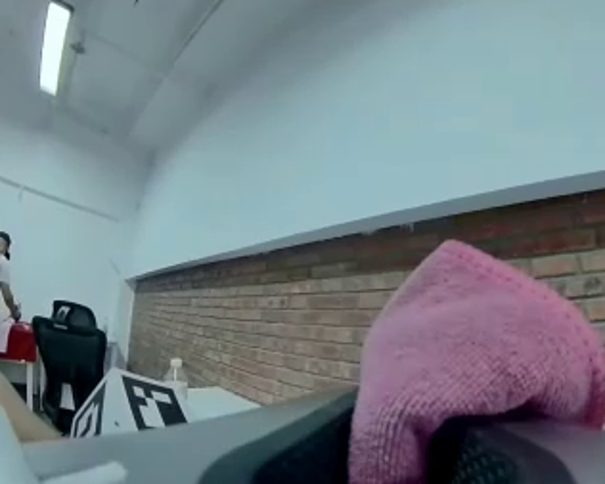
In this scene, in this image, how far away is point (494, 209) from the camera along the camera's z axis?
25.45 inches

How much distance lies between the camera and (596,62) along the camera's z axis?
391mm

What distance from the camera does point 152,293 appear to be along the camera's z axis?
2913 mm

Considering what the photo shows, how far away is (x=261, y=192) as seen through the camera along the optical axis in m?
1.354

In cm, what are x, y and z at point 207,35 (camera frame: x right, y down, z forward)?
(-89.9, -171.3, 223.2)

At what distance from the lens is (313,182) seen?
1.072 metres

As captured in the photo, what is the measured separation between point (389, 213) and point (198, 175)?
5.865 ft

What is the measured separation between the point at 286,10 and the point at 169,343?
2.622 meters

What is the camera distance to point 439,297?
9.3 cm

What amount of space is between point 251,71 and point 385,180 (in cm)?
181.6

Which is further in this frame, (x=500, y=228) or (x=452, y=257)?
(x=500, y=228)

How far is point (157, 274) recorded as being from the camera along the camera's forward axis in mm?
2689

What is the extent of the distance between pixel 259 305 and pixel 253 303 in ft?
0.177

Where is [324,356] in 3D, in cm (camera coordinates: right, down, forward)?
(6.3, 40.2, 98.0)

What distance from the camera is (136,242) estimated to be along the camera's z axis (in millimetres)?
3469

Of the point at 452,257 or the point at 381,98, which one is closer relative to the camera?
the point at 452,257

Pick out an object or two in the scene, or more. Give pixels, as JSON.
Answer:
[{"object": "pink terry cloth", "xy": [454, 379]}]

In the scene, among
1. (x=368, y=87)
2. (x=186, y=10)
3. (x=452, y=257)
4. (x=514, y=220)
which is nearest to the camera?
(x=452, y=257)
